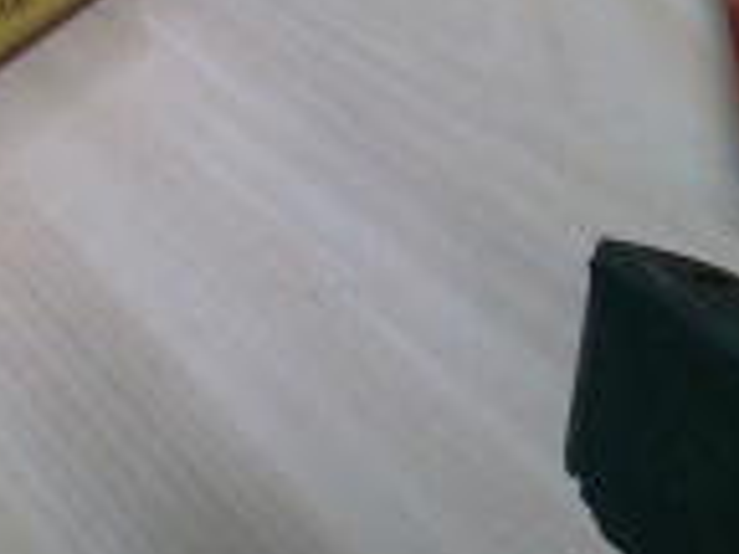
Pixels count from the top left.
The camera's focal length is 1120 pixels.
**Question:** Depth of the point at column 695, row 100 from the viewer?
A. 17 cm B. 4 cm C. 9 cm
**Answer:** A

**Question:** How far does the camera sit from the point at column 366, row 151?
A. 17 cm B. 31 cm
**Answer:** A

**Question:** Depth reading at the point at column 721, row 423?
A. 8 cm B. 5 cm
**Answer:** A

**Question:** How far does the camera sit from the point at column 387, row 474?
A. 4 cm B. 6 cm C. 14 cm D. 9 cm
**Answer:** C

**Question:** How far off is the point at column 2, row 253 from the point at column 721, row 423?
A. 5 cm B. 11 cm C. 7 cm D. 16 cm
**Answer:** B

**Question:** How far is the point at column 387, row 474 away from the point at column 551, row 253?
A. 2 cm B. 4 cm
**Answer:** B

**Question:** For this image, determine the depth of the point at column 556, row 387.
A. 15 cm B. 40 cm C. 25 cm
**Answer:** A

